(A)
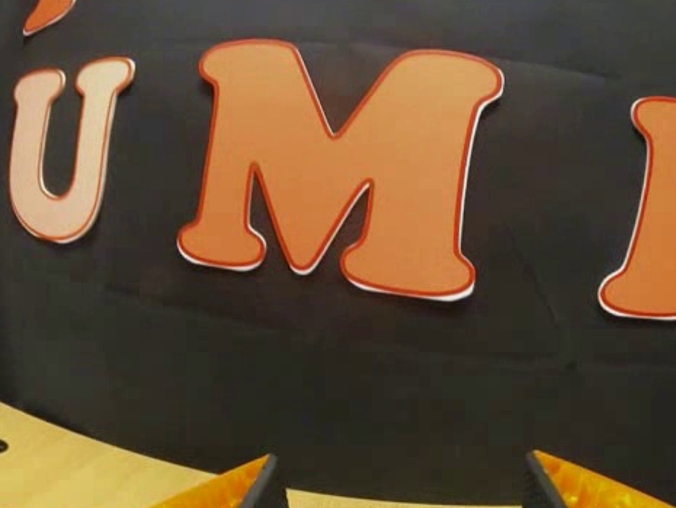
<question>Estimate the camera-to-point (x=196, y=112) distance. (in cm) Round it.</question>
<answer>52 cm</answer>
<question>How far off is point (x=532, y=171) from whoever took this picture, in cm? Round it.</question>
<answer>46 cm</answer>
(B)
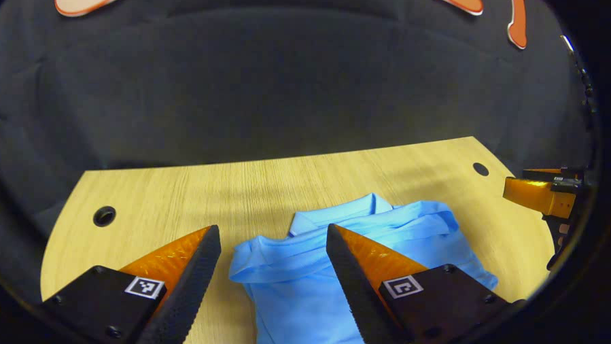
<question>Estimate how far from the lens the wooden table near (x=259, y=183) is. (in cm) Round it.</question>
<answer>39 cm</answer>
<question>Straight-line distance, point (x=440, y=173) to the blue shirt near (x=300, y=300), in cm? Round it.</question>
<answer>42 cm</answer>
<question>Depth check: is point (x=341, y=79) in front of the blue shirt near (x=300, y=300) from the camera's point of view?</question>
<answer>no</answer>
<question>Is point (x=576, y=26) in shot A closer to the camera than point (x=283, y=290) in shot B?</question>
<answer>no</answer>
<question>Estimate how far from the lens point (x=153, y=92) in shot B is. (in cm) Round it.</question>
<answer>24 cm</answer>
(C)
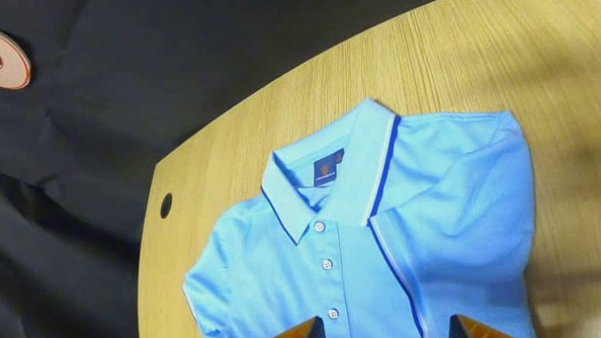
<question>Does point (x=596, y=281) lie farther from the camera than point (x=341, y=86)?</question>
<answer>no</answer>
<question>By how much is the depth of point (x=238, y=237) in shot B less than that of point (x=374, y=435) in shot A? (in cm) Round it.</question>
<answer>25 cm</answer>
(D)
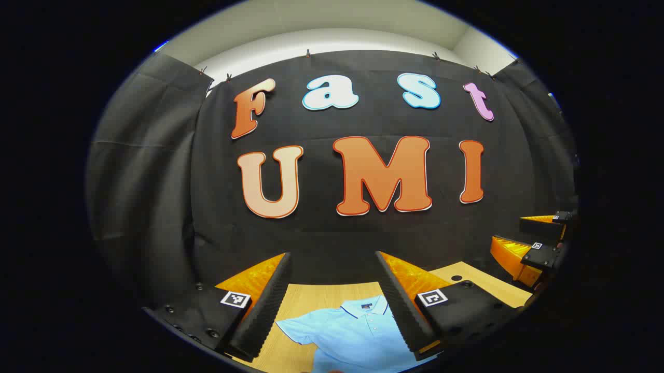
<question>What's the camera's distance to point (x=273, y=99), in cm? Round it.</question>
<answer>64 cm</answer>
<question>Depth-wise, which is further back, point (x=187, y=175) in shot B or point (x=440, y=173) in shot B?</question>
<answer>point (x=440, y=173) in shot B</answer>
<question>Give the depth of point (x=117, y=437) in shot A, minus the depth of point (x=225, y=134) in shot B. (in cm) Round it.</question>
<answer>27 cm</answer>
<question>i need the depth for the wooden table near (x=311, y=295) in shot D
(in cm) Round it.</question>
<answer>57 cm</answer>
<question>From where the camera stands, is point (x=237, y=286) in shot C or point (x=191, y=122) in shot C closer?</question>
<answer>point (x=237, y=286) in shot C</answer>
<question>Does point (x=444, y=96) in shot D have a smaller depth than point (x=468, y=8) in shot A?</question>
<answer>no</answer>
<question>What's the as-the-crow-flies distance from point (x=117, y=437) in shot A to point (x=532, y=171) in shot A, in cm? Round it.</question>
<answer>73 cm</answer>
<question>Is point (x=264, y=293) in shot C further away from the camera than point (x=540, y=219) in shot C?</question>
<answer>yes</answer>
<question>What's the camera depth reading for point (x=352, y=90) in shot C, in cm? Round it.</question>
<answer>32 cm</answer>
